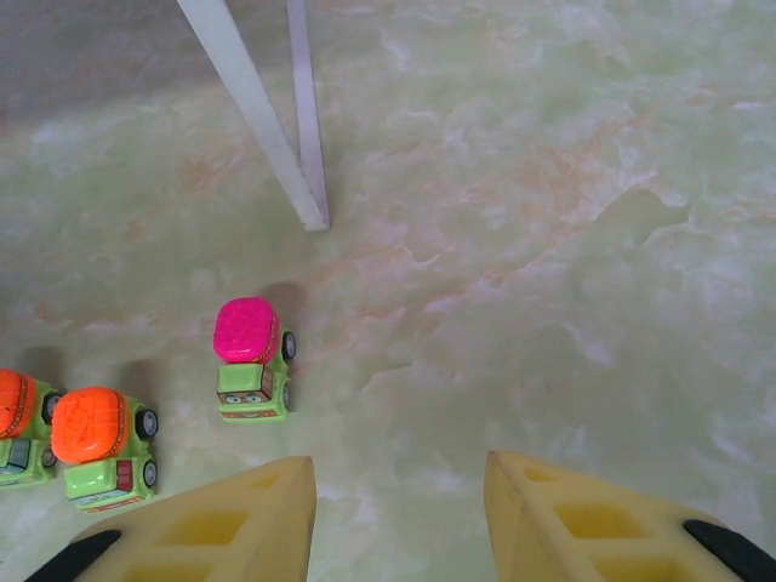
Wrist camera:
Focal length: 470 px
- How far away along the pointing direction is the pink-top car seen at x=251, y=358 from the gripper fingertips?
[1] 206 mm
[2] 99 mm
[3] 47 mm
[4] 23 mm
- [2]
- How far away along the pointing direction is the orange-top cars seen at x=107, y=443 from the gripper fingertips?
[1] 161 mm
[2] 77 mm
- [2]
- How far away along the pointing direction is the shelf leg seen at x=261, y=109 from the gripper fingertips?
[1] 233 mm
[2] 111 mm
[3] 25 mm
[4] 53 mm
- [2]
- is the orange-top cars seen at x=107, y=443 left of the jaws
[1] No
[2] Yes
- [2]
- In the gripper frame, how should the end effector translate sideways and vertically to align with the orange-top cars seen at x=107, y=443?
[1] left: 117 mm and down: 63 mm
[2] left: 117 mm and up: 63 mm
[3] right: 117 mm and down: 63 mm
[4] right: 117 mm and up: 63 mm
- [1]
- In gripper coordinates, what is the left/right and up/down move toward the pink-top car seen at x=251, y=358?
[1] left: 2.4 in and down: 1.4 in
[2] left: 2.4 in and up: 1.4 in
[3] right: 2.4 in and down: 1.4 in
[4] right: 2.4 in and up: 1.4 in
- [1]
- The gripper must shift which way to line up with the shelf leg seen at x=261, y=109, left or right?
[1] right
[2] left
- [2]
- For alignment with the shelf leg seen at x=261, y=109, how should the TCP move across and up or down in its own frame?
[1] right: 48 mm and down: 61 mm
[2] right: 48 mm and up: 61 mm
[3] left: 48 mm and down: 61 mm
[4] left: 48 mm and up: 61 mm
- [4]
